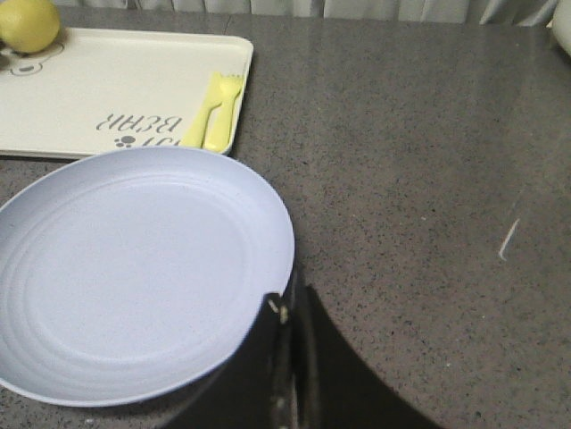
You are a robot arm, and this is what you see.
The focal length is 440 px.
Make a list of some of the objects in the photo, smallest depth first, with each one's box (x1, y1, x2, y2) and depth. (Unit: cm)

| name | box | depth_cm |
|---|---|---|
| white plate | [0, 147, 294, 407] | 32.8 |
| yellow plastic fork | [203, 75, 244, 153] | 43.1 |
| yellow plastic fork | [179, 72, 223, 147] | 43.7 |

